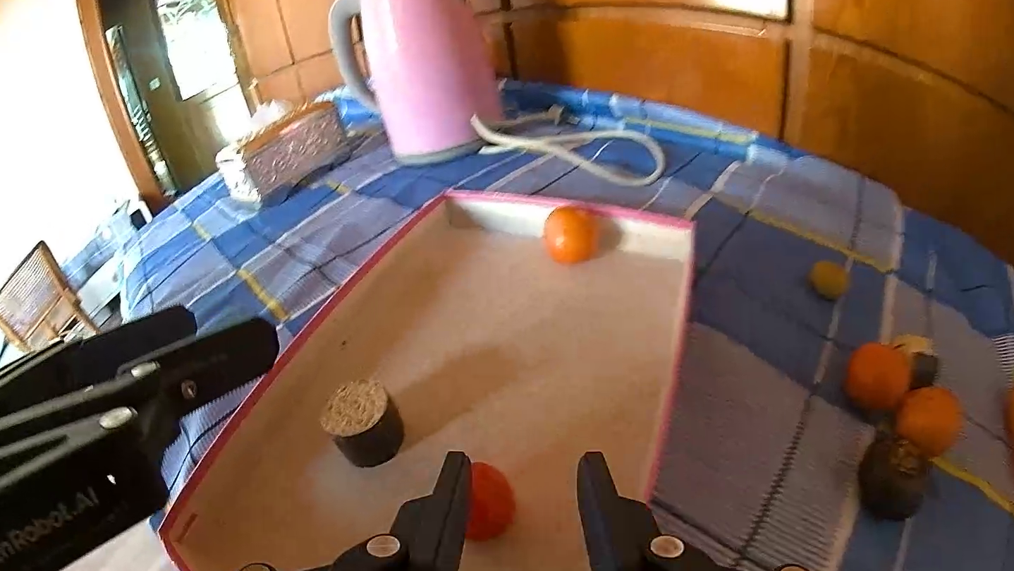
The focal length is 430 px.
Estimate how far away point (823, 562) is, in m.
0.134
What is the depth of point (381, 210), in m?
0.393
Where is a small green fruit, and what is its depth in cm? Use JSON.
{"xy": [828, 277], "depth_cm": 24.1}
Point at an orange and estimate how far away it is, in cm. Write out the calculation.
Position in the image: (570, 235)
Edge pixels: (543, 234), (596, 234)
Apparent span = 596 - 543 = 53 px
Physical span ≈ 3.5 cm
Distance = focal length × physical span / apparent span = 430 × 3.5 / 53 = 28.4 cm
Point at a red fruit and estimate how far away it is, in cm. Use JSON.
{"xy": [489, 500], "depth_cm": 15.5}
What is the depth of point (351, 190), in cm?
45.2
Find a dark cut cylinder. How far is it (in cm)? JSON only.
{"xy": [364, 421], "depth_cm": 17.9}
